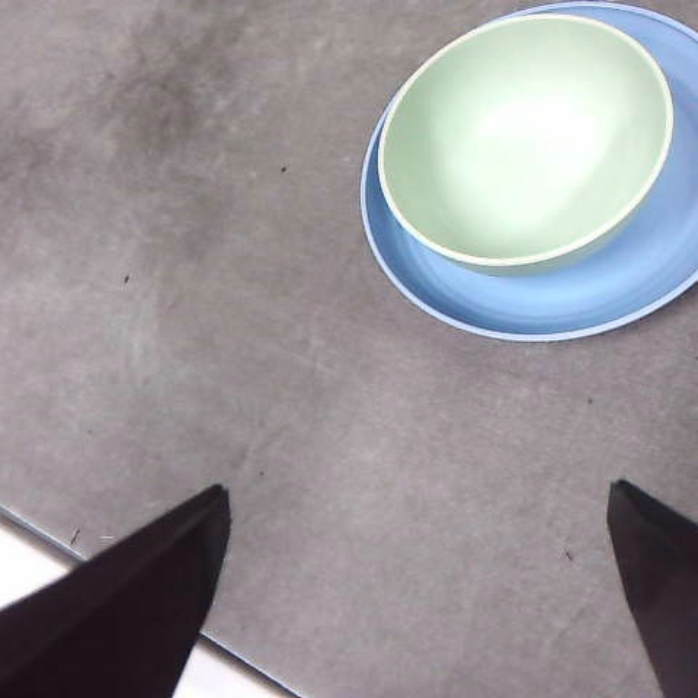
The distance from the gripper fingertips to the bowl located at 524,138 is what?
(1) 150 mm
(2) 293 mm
2
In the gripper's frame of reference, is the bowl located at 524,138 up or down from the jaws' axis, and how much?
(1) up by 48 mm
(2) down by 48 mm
1
